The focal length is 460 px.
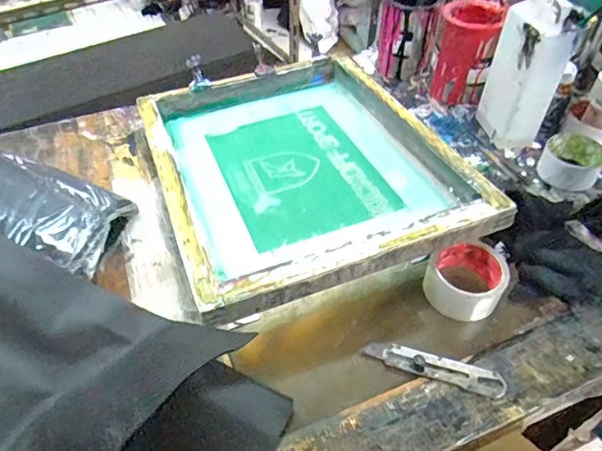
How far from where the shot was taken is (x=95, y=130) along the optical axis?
2.759 feet

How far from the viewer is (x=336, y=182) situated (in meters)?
0.683

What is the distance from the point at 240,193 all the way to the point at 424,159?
27.5 cm

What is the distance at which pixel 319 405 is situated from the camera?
0.496 meters

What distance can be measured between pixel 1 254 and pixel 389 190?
503mm

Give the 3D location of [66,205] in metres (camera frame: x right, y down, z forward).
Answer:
(-0.303, -0.026, 0.597)

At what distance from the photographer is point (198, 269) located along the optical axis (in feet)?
1.692

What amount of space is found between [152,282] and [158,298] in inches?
1.17

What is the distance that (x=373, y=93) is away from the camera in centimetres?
80.5

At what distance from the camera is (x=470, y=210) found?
1.880ft

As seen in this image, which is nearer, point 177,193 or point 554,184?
point 177,193

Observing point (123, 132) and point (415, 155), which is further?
point (123, 132)

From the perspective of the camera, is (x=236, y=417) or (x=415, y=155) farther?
(x=415, y=155)

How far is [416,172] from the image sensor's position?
68.4 cm

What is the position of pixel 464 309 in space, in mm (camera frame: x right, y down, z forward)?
(202, 104, 571)

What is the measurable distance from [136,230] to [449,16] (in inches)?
24.10

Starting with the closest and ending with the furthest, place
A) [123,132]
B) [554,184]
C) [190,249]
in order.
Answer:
[190,249], [554,184], [123,132]

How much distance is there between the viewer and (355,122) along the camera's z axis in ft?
2.561

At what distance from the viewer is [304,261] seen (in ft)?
1.703

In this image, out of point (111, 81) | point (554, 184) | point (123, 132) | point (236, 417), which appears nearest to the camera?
point (236, 417)

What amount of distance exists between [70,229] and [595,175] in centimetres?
72.4

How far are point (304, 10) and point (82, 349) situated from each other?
8.230ft

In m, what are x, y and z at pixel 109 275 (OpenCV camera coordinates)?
(-0.257, 0.067, 0.621)
